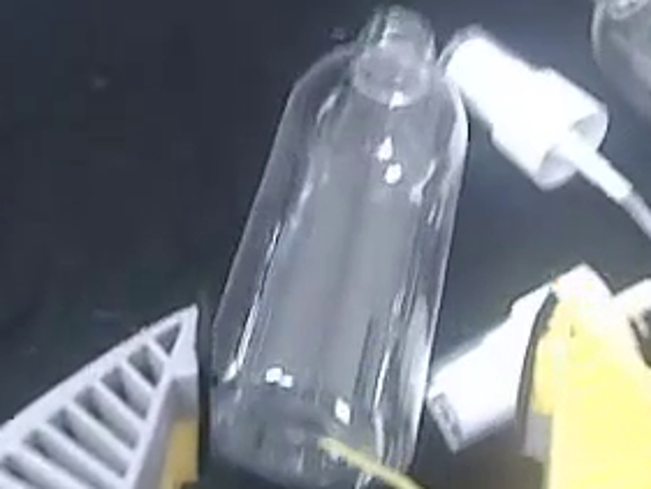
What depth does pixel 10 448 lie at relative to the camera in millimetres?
103

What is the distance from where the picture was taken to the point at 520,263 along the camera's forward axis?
0.858ft

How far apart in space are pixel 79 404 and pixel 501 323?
0.503 feet

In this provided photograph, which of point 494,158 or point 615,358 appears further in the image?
point 494,158

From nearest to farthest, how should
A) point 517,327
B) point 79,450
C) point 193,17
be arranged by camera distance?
point 79,450 < point 517,327 < point 193,17

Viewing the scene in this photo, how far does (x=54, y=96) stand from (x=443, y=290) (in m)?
0.123

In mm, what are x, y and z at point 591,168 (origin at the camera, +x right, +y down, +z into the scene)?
(69, -20, 273)

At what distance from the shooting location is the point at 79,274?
0.255 m

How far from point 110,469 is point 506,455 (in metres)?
0.139

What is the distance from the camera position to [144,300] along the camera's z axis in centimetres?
25.2

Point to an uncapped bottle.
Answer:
(344,258)

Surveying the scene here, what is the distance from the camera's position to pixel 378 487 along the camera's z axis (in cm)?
22.4

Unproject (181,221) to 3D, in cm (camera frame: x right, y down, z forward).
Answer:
(-3.6, -0.6, 26.7)

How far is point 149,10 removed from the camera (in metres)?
0.317

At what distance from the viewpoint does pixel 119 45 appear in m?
0.306

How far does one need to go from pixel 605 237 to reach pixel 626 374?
0.155 meters

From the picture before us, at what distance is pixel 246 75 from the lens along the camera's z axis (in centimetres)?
30.0

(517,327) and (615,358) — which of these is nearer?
(615,358)
